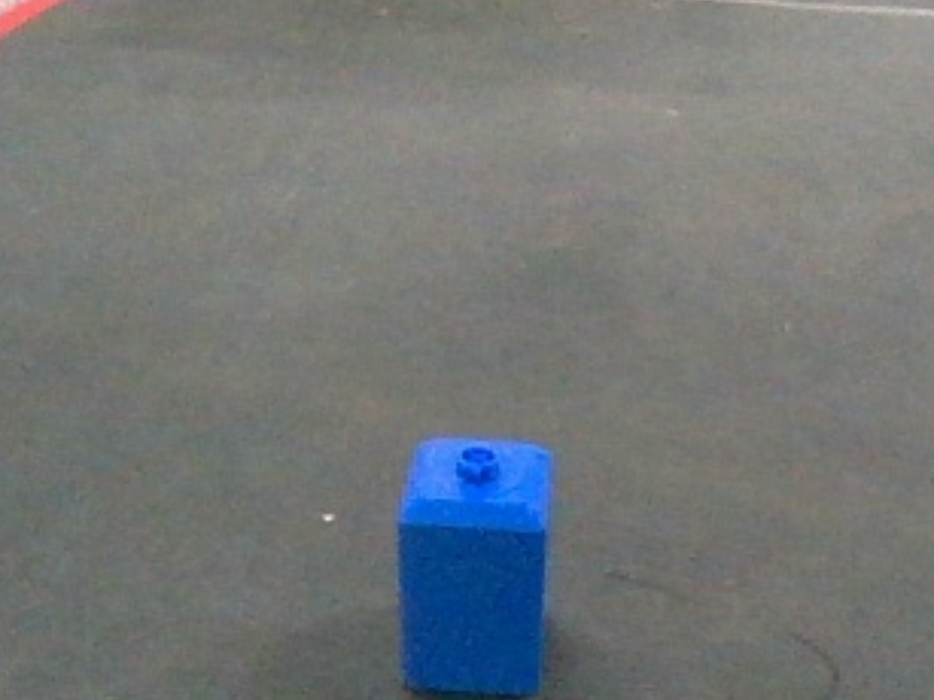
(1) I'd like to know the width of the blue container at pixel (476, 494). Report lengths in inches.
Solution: 1.7 inches
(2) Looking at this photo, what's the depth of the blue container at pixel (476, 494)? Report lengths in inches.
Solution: 14.6 inches
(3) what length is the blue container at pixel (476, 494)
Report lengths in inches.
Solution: 3.2 inches
